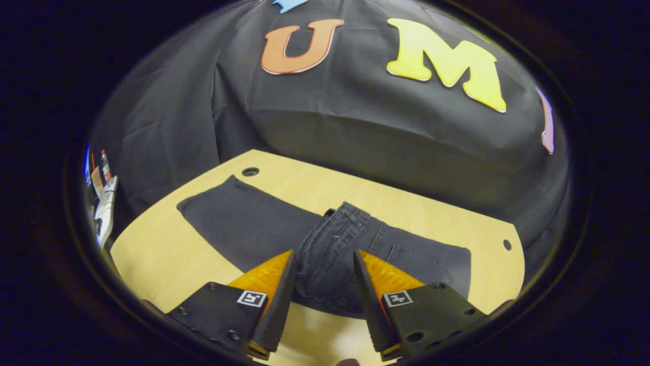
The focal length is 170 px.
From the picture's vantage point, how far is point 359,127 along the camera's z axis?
1.373ft

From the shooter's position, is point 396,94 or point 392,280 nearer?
point 392,280

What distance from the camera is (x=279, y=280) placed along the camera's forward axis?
9.2 centimetres

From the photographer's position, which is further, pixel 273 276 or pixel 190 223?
pixel 190 223

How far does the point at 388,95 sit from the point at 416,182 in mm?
296

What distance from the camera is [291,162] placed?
53.8 cm

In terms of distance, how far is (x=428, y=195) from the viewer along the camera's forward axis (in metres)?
0.446

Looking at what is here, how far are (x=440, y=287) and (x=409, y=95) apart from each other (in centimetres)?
44.3

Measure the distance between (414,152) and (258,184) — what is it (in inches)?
16.99

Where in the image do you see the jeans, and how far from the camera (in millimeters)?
(325, 254), 193 millimeters

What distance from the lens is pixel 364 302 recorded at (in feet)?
0.266

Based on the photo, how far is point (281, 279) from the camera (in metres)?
0.094

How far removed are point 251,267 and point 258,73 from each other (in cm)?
66.8

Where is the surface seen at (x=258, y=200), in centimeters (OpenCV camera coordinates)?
(-15.2, 3.2, 34.1)

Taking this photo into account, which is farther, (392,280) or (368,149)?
(368,149)

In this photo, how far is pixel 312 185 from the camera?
433 mm

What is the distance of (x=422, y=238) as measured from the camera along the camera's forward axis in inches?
9.63

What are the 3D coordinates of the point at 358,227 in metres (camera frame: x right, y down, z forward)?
(0.048, 0.068, 0.234)
